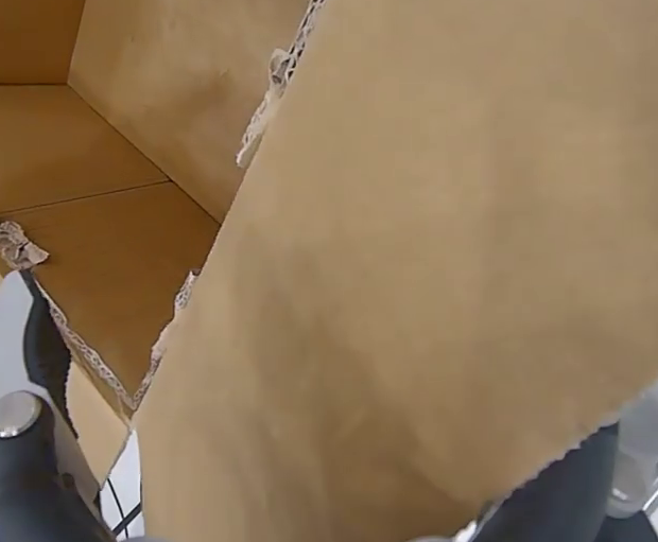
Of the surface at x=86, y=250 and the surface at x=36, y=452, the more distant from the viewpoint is the surface at x=86, y=250.
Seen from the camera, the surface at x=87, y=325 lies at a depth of 266 mm.
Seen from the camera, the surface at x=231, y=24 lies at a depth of 331 mm.
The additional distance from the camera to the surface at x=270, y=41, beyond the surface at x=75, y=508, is 247 mm.
